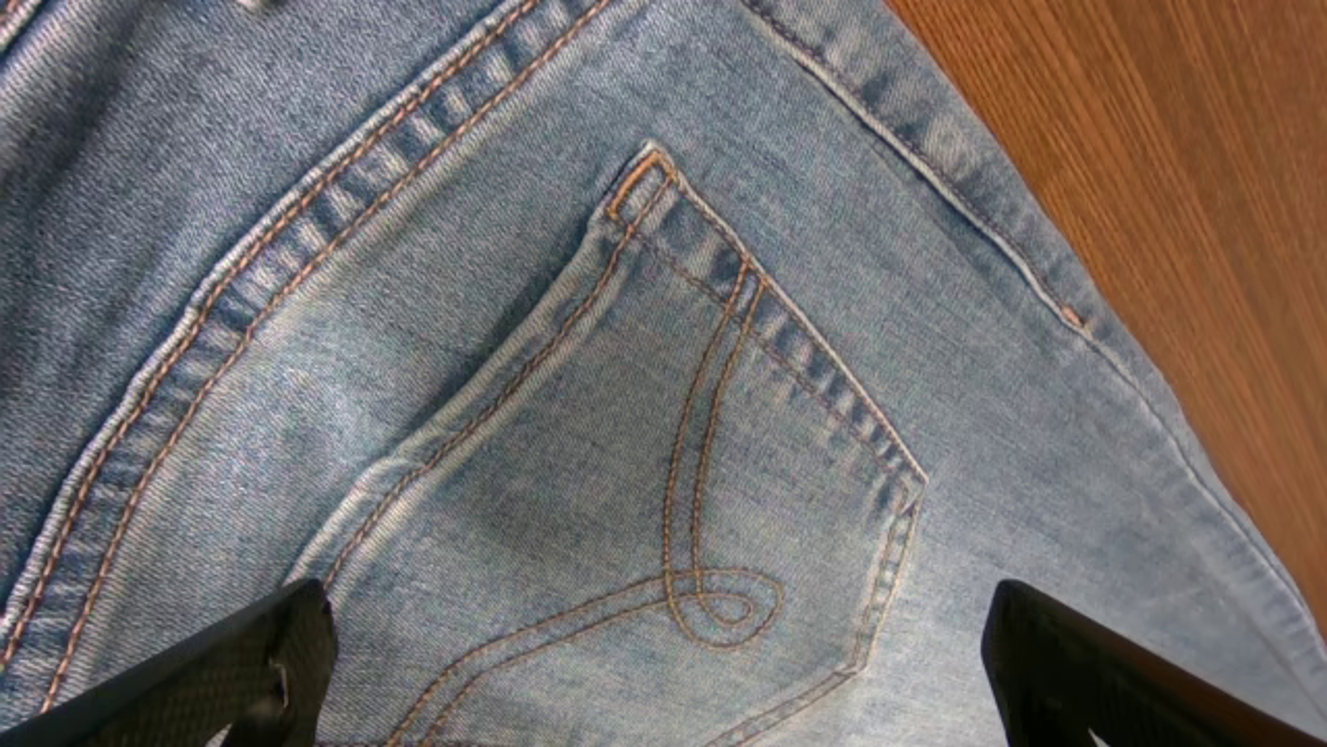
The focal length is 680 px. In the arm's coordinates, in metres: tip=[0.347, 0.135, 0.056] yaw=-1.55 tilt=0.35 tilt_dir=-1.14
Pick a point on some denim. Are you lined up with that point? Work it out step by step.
Denim: at (560, 320)
Spot straight below the gripper: (584, 468)
Offset right in the picture ≈ -0.004 m
Offset up in the picture ≈ 0.032 m
Picture right, in the arm's axes = (cos(yaw), sin(yaw)) = (cos(-1.55), sin(-1.55)) = (0.021, -1.000)
Picture up, in the arm's axes = (-sin(yaw), cos(yaw)) = (1.000, 0.021)
Move = offset right · picture right + offset up · picture up = -0.004 · (0.021, -1.000) + 0.032 · (1.000, 0.021) = (0.032, 0.005) m
Goal = tip + move = (0.347, 0.135) + (0.032, 0.005) = (0.379, 0.140) m
Distance to move = √(0.032² + 0.005²) = 0.032 m
Lined up (within 0.02 m)? 0.032 ≥ 0.02, so no
